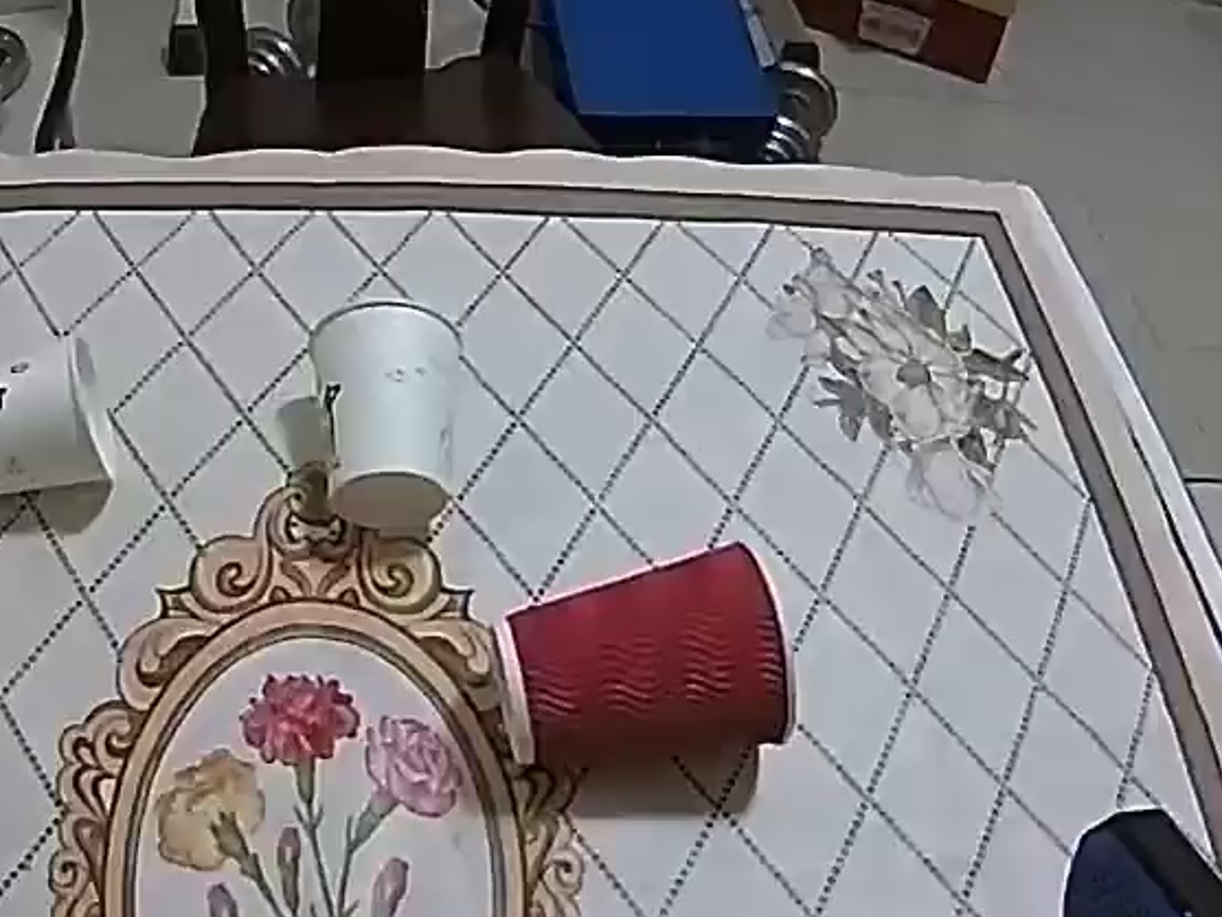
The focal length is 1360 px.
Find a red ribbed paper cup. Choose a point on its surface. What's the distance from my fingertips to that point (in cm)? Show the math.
Where the fingertips would meet: at (511, 805), depth ~ 12.9 cm
Red ribbed paper cup: at (657, 657), depth ~ 51.8 cm
Ahead = object depth - fingertip depth = 51.8 - 12.9 = 38.9 cm
Right of the fingertips ~ 6.0 cm
Down from the fingertips ~ 5.1 cm
Straight-line distance = sqrt(ahead**2 + right**2 + down**2) = sqrt(38.9**2 + 6.0**2 + 5.1**2) = 39.7 cm
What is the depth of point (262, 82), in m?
1.441
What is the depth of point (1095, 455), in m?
0.703
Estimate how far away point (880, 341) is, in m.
0.745
